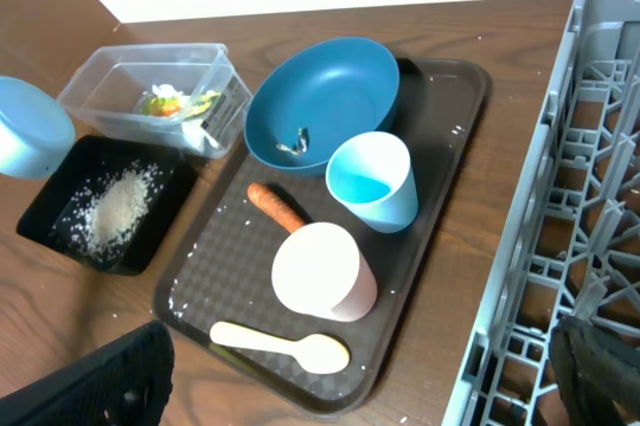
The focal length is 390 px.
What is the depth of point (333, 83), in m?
0.514
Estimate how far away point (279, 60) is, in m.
0.605
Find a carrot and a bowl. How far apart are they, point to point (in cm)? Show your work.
Carrot: at (264, 199), depth ~ 44.4 cm
Bowl: at (325, 99), depth ~ 51.3 cm
Offset across the image ~ 15.0 cm
Depth offset = 51.3 - 44.4 = 6.9 cm
Distance = sqrt(offset across the image**2 + depth offset**2) = sqrt(15.0**2 + 6.9**2) = 16.5 cm
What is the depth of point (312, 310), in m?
0.301
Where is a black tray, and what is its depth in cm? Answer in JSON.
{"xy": [213, 285], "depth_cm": 44.5}
